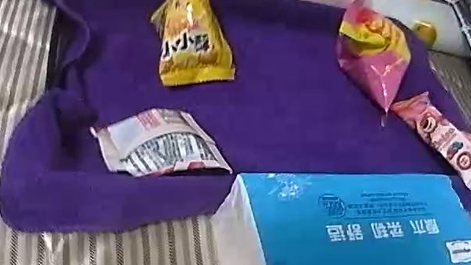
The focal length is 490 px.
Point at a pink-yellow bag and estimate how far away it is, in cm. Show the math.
Pixel: (374, 50)
Edges: (342, 19), (401, 78)
Size in the image = √((401 − 342)² + (78 − 19)²) = 83 px
Physical size ≈ 7.0 cm
Distance = focal length × physical size ÷ size in the image = 490 × 7.0 ÷ 83 = 41.3 cm
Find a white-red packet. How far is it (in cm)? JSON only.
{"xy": [157, 153], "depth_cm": 27.8}
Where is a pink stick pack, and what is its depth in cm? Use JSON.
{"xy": [445, 141], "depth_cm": 37.1}
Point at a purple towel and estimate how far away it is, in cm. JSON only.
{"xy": [276, 106], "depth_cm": 38.4}
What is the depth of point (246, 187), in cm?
25.6
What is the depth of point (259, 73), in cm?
40.0
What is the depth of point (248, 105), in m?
0.37
